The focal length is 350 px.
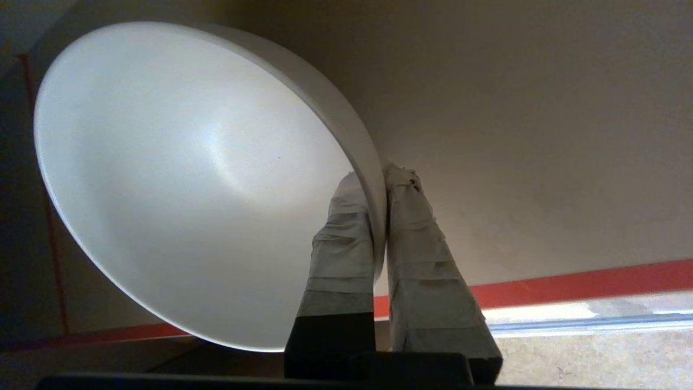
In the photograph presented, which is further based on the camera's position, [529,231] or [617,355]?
[617,355]

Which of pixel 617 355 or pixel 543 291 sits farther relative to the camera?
pixel 617 355

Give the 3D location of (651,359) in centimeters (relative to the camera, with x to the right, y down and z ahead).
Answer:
(41.3, 22.4, 47.2)

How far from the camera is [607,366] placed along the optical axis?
497mm

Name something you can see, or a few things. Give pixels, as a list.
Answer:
- dish [179, 179]

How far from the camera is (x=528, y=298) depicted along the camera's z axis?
129 mm

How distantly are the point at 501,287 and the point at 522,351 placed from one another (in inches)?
20.52

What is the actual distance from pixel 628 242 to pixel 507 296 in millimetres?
44

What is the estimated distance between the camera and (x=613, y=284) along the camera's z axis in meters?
0.117

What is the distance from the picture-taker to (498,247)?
13.8cm

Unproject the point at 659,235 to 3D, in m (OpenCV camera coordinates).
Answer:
(0.101, 0.013, 0.113)

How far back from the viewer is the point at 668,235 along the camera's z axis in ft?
0.365

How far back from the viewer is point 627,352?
48.6cm

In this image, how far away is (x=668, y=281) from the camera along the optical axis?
0.109m

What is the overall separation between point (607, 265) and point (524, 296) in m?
0.029

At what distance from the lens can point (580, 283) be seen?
0.401 feet
